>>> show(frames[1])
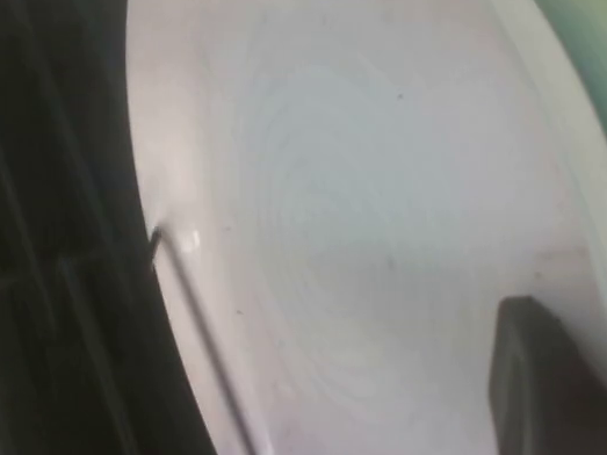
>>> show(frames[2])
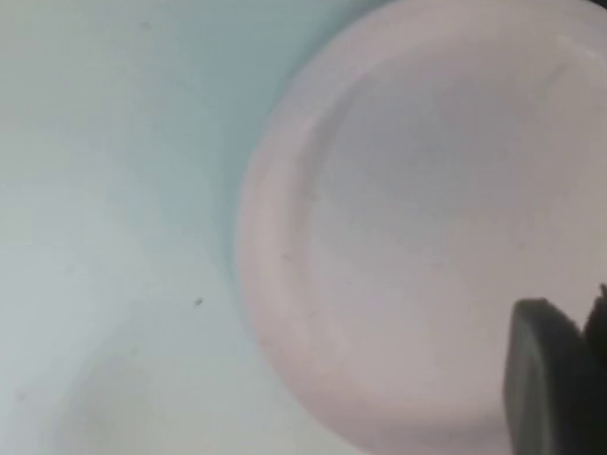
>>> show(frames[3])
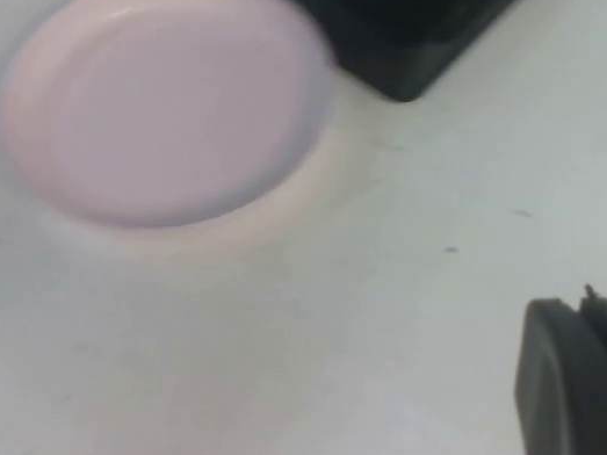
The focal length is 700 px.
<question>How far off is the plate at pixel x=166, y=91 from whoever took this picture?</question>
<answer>around 42.5 cm</answer>
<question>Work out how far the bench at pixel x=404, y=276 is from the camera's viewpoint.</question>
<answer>around 36.6 cm</answer>
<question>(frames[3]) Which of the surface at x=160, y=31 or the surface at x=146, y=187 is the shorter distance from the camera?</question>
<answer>the surface at x=146, y=187</answer>
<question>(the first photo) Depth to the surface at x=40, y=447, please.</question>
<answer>around 27.8 cm</answer>
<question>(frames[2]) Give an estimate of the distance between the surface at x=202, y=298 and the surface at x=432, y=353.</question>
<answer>around 11.7 cm</answer>
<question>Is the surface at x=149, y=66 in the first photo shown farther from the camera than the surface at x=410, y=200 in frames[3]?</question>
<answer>no</answer>
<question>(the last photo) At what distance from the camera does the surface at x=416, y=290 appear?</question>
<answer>around 36.2 cm</answer>
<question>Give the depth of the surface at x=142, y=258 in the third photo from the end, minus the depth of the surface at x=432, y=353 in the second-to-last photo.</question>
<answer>4.5 cm</answer>
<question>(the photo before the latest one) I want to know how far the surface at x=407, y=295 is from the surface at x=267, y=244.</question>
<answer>around 7.1 cm</answer>
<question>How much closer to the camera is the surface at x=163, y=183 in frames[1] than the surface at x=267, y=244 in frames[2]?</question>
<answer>9.0 cm</answer>
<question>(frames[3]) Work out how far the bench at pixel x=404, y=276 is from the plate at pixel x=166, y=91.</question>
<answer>around 18.4 cm</answer>
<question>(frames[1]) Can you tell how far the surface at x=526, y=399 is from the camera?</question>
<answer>around 8.4 cm</answer>
